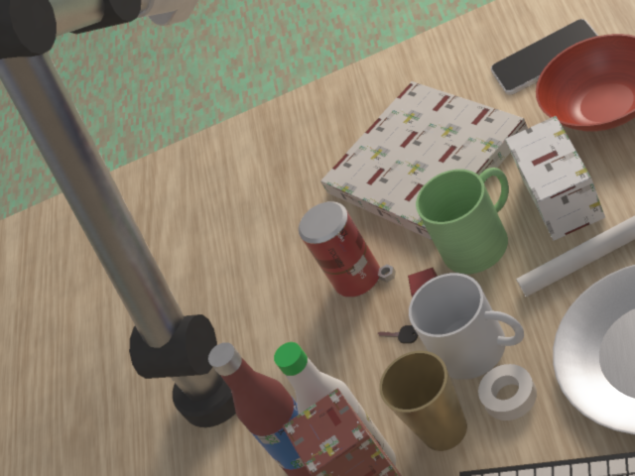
Is distance camera to the cup at pixel (418, 389) smaller than 300 centimeters? Return a boolean. true
How much distance lies between the bowl at pixel (590, 83) and the mug at pixel (470, 232), point to point (centimeters)? Leave out the unit. 32
Need depth of the bowl at pixel (590, 83) from the camera. [centimeters] Leave out the unit. 155
For this image, determine the depth of the spot at pixel (83, 192). [centimeters] Leave out the unit. 125
Let me know the depth of the spot at pixel (272, 411). [centimeters] Leave out the unit. 123
does the mug at pixel (470, 232) exceed 300 centimeters in distance from the camera
Return a boolean. false
Compute the depth of the spot at pixel (452, 264) in camera coordinates. [centimeters] Leave out the unit. 143
